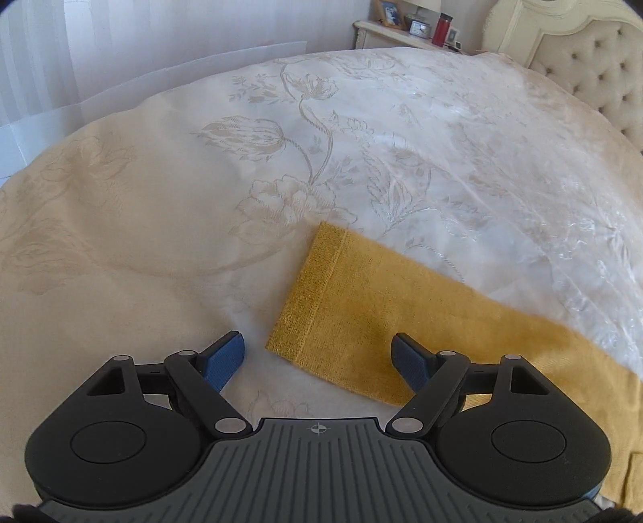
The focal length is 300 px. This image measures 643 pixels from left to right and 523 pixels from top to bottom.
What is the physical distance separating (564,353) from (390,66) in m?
0.415

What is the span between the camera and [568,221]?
28.9 cm

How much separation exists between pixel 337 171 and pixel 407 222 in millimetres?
62

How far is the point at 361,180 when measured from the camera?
21.0 cm

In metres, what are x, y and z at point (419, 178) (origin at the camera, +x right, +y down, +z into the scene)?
(0.087, -0.077, 0.238)

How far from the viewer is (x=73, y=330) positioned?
0.335 ft

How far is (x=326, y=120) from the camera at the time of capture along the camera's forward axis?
231 mm

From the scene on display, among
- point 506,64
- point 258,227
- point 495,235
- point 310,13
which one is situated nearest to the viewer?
point 258,227

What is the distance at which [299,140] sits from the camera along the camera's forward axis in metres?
0.209

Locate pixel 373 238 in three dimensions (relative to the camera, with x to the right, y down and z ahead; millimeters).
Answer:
(35, -20, 188)

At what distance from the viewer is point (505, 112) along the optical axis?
1.474ft

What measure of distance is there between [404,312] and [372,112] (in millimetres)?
210

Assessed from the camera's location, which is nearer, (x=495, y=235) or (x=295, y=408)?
(x=295, y=408)

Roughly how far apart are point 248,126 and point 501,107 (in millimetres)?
546

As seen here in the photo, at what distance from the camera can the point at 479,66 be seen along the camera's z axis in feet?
1.899

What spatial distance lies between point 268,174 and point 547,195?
1.217 ft

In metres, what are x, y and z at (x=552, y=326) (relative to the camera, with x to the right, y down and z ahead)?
(0.190, 0.046, 0.185)

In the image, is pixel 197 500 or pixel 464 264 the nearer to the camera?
pixel 197 500

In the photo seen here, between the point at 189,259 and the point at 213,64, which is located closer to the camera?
the point at 189,259

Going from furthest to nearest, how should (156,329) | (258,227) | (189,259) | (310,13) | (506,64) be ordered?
(310,13)
(506,64)
(258,227)
(189,259)
(156,329)

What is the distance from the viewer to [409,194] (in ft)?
0.724

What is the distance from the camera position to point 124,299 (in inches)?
4.82

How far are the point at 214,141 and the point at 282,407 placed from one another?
6.83 inches
